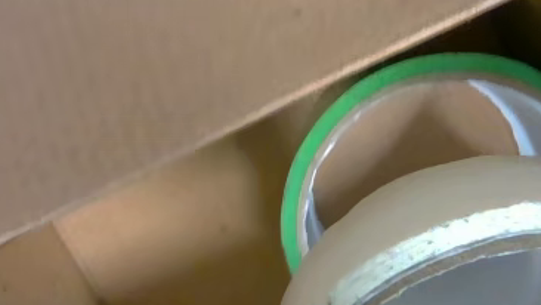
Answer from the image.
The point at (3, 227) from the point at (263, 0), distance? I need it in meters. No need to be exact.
approx. 0.06 meters
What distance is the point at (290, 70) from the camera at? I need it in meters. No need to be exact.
approx. 0.08 meters
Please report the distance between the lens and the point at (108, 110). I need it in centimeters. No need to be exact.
approx. 8 centimeters
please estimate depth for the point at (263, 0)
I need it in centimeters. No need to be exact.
approx. 8 centimeters
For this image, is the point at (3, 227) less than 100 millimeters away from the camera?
yes
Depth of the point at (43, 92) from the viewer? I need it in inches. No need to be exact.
approx. 3 inches
